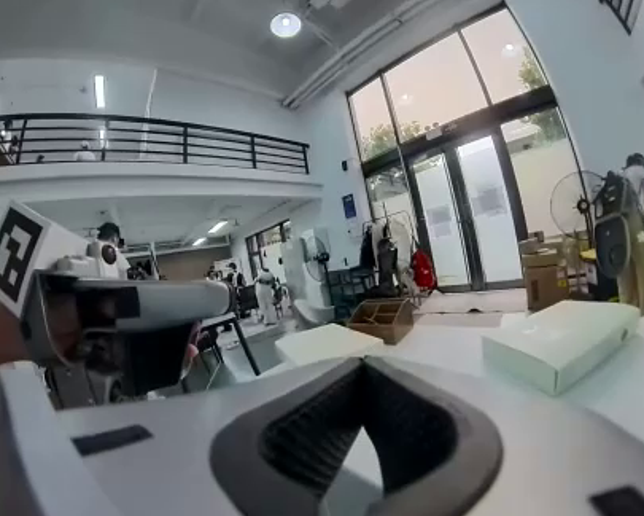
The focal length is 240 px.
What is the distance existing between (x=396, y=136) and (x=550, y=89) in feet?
8.501

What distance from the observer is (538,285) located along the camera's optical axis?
77.18 inches

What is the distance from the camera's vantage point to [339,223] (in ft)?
15.745

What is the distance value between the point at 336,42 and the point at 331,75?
0.732m

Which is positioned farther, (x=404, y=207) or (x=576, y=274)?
(x=404, y=207)

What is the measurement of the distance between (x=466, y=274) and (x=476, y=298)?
514 millimetres

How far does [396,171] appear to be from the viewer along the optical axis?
397.6cm

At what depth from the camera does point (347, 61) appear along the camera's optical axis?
3.727 m

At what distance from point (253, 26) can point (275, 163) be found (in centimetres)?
283.6

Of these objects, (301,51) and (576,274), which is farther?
(301,51)

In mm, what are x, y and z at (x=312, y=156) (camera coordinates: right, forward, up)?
(-257, 5134, 2263)

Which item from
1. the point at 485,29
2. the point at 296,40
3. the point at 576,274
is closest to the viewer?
the point at 576,274

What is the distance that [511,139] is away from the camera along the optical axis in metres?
2.475

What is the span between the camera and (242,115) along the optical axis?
432.5 centimetres

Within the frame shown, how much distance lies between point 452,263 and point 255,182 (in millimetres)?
3665

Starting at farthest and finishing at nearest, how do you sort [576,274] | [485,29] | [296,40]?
[296,40] → [485,29] → [576,274]

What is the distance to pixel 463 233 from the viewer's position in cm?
326.1

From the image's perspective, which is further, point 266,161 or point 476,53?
point 266,161

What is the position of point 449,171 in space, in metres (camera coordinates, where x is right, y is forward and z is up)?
(1.980, 3.265, 1.359)

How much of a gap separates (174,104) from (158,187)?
5.537ft

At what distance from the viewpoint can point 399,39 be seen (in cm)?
301.4

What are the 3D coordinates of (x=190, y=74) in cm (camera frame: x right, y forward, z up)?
(-261.5, 356.4, 332.7)

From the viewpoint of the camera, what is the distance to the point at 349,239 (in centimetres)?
466.6
